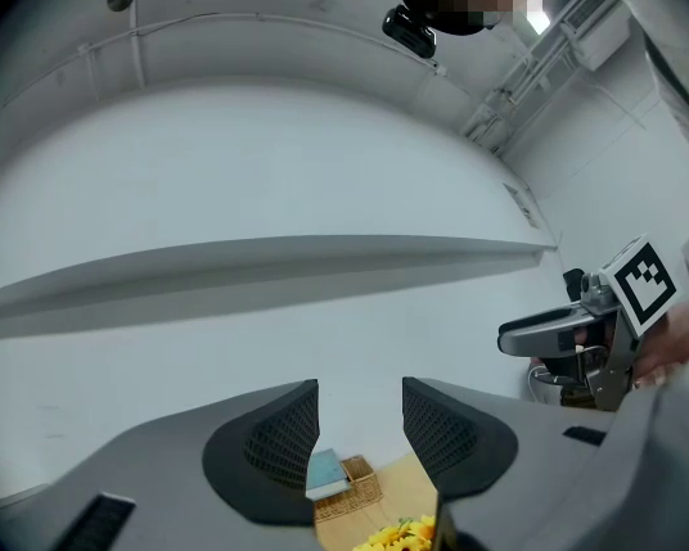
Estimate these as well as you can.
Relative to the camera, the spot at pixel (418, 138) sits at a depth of 114.4 centimeters.
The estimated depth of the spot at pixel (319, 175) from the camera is 66.4 centimeters.
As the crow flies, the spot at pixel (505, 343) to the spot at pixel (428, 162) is 115.6 centimeters.
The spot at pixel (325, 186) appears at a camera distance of 64.8 centimeters.
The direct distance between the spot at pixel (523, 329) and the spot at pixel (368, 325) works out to 49.7 centimeters.
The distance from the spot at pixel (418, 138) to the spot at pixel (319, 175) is 98.1 centimeters.
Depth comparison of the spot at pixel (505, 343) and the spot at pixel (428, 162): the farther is the spot at pixel (428, 162).
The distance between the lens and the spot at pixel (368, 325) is 64.7 centimeters.
